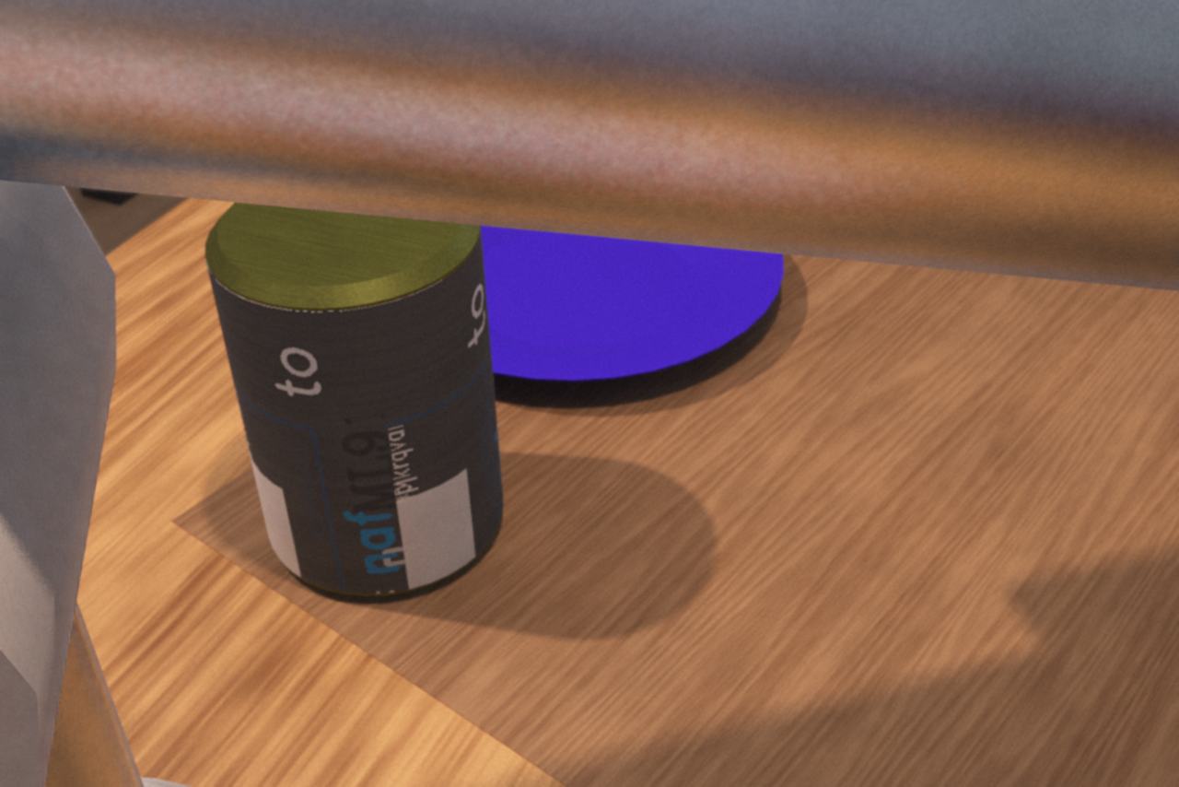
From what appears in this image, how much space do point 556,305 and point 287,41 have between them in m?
0.38

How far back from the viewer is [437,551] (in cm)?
39.8

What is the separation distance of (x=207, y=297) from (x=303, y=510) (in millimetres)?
184

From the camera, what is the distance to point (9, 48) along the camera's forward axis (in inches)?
5.51

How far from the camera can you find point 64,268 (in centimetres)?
20.9

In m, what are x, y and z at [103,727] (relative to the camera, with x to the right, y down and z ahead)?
(-0.081, 0.056, 0.227)

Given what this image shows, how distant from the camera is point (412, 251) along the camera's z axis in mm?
352

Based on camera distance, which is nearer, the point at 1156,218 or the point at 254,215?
the point at 1156,218

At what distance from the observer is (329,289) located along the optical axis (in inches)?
13.36

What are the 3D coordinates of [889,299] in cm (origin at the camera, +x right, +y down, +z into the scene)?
(11.6, -3.7, 52.6)

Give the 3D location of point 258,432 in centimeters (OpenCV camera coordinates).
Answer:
(-9.2, 1.1, 37.7)

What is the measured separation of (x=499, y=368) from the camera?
0.47 metres

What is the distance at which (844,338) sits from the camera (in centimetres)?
50.6

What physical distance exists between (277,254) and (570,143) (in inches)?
7.95

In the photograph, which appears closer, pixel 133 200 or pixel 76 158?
pixel 76 158

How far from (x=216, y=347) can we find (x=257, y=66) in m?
0.38

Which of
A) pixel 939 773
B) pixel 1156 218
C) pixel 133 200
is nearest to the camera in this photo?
pixel 1156 218

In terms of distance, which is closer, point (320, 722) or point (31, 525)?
point (31, 525)

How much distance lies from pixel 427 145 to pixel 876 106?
0.190 ft

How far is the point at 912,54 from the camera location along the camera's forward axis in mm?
173

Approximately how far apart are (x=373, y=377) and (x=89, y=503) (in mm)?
149

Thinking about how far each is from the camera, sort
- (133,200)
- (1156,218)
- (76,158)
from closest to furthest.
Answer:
1. (76,158)
2. (1156,218)
3. (133,200)

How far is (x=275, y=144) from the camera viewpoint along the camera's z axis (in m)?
0.16
